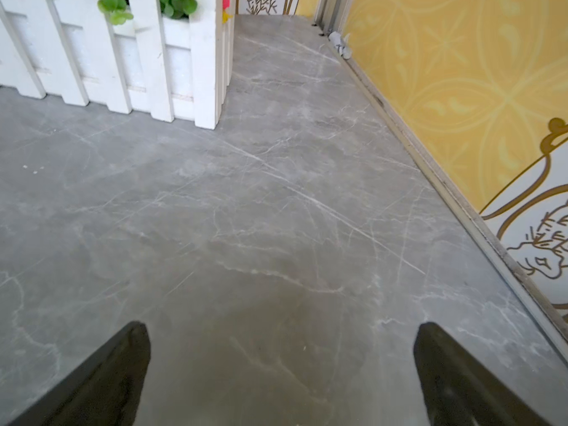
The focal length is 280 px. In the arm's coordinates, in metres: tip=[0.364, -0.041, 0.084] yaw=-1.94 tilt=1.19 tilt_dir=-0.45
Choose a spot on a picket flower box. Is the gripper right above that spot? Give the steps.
Picket flower box: at (84, 52)
Going straight down, the gripper lands at: (250, 378)
Error right in the image ≈ -0.148 m
Error up in the image ≈ 0.187 m
Image right, in the arm's axes = (cos(yaw), sin(yaw)) = (cos(-1.94), sin(-1.94)) = (-0.361, -0.933)
Image up, in the arm's axes = (-sin(yaw), cos(yaw)) = (0.933, -0.361)
Move = error right × image right + error up × image up = -0.148 × (-0.361, -0.933) + 0.187 × (0.933, -0.361) = (0.228, 0.071) m
Goal = tip + move = (0.364, -0.041) + (0.228, 0.071) = (0.592, 0.030) m
Distance to move = √(0.228² + 0.071²) = 0.239 m
Lined up (within 0.02 m)? 0.239 ≥ 0.02, so no
